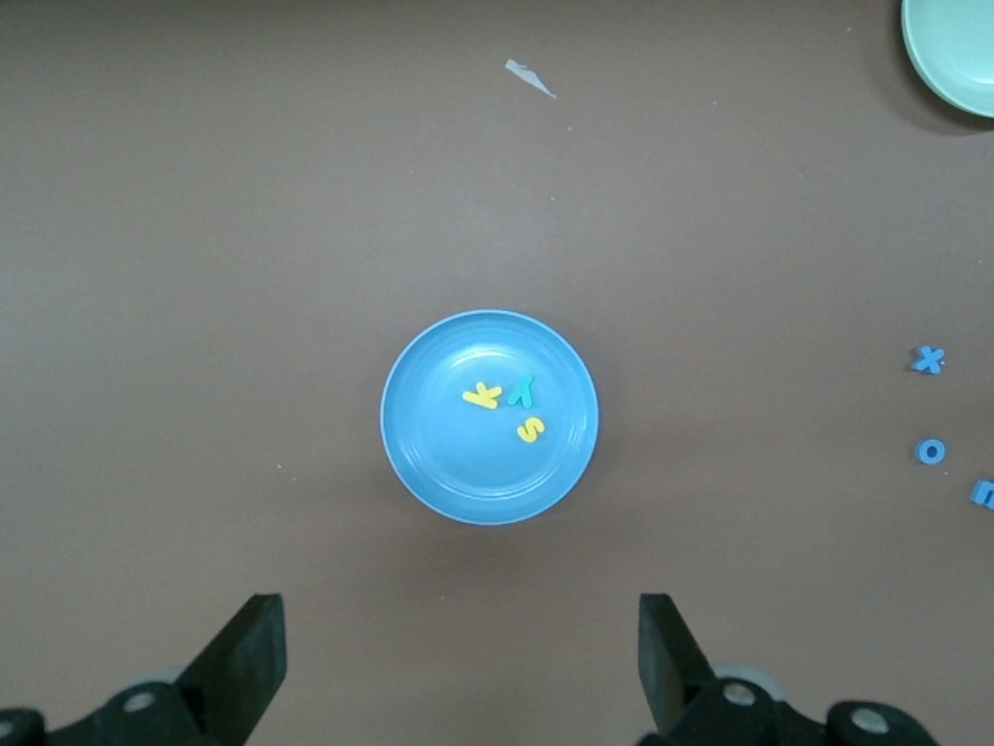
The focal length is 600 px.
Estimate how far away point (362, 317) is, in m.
0.561
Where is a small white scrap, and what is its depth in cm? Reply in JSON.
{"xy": [522, 70], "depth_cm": 54.3}
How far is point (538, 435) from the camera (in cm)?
56.3
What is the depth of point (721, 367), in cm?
56.9
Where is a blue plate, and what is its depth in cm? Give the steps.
Position in the image: (488, 457)
Edges: (381, 417), (597, 417)
Apparent span = 597 - 381 = 216 px
True span ≈ 19.6 cm
Distance = focal length × true span / apparent span = 600 × 19.6 / 216 = 54.4 cm
